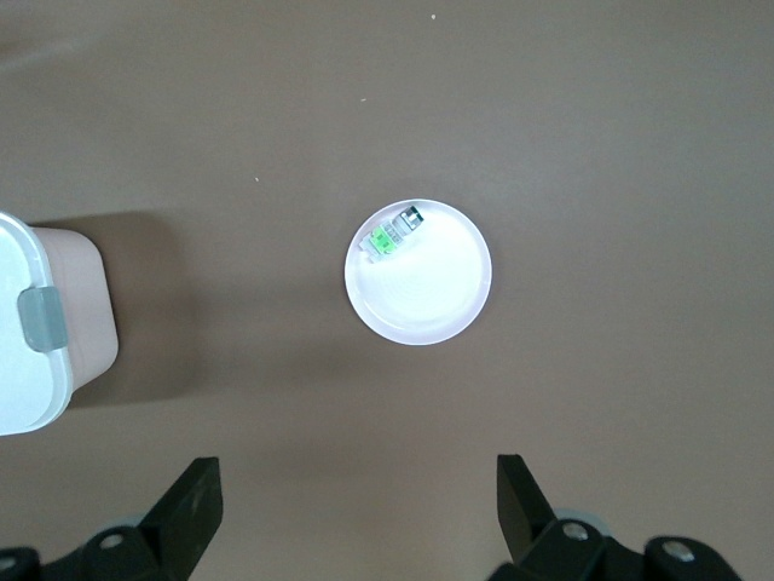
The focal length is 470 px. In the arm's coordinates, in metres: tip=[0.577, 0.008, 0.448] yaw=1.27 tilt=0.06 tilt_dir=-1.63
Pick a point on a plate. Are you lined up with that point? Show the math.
Plate: at (420, 295)
Spot straight below the gripper: (398, 293)
Gap right in the image ≈ 0.027 m
Gap up in the image ≈ -0.004 m
Image right, in the arm's axes = (cos(yaw), sin(yaw)) = (cos(1.27), sin(1.27)) = (0.296, 0.955)
Image up, in the arm's axes = (-sin(yaw), cos(yaw)) = (-0.955, 0.296)
Move = gap right * image right + gap up * image up = 0.027 * (0.296, 0.955) + (-0.004) * (-0.955, 0.296) = (0.012, 0.025) m
Target = tip + move = (0.577, 0.008) + (0.012, 0.025) = (0.589, 0.033) m
Length of the move = sqrt(0.012^2 + 0.025^2) = 0.028 m
Lined up (within 0.02 m)? 0.028 >= 0.02, so no
